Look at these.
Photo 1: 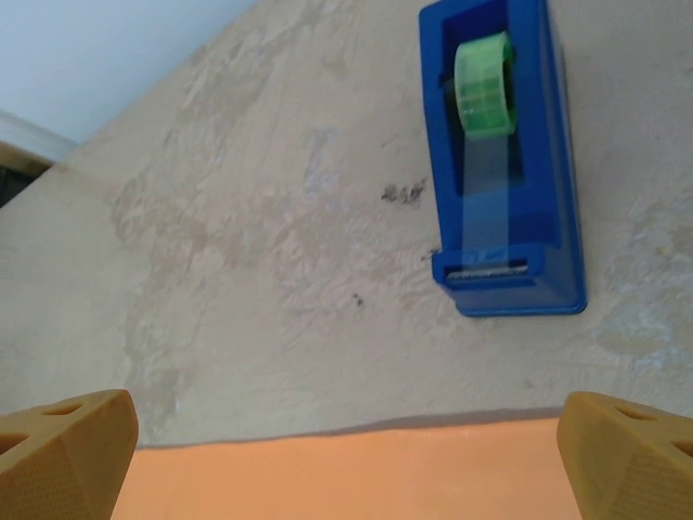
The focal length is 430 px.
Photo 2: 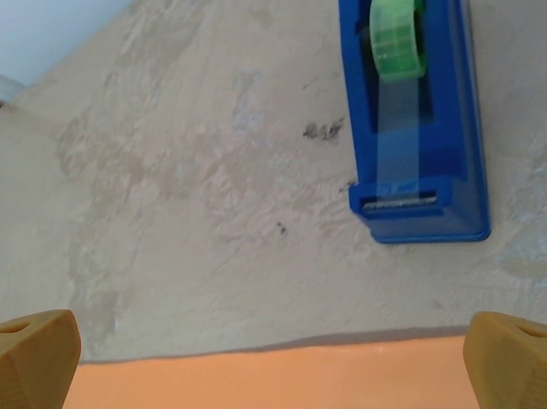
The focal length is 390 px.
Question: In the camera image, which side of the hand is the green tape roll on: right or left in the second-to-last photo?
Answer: right

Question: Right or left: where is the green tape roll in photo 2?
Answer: right

